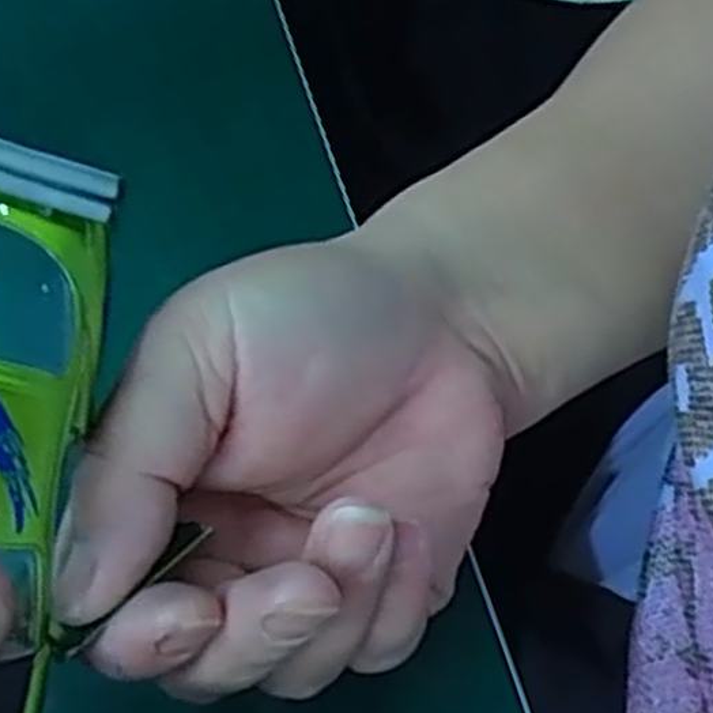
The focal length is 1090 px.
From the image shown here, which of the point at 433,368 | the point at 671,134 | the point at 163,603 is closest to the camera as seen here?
the point at 163,603

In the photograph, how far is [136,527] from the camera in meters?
0.21

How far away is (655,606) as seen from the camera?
279mm

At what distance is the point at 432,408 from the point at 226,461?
1.91 inches

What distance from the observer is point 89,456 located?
0.705 ft

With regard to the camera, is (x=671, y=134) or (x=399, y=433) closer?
(x=399, y=433)

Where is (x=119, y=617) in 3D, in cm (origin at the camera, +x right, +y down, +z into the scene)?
(-4.5, 5.0, 20.8)

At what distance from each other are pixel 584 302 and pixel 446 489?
0.212 ft

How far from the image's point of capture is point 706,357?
0.23 metres

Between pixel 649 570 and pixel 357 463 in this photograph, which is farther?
pixel 649 570

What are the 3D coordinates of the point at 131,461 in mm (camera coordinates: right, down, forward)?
(-43, 20, 213)

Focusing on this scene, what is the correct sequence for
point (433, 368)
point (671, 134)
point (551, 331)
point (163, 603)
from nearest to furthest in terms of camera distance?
point (163, 603)
point (433, 368)
point (551, 331)
point (671, 134)

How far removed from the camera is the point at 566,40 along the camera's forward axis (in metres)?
0.70

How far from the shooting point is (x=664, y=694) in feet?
0.84

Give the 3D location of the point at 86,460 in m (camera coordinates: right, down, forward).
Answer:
(-0.052, 0.020, 0.214)

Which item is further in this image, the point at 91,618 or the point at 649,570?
the point at 649,570

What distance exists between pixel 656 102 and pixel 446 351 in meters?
0.11

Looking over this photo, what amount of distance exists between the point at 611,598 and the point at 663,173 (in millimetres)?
131

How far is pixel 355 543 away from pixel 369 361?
0.143 feet

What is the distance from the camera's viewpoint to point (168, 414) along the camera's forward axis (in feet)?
0.71

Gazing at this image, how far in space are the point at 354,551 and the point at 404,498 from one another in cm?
4.3

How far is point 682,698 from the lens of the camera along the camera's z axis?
25.2 centimetres

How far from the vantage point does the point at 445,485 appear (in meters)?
0.25
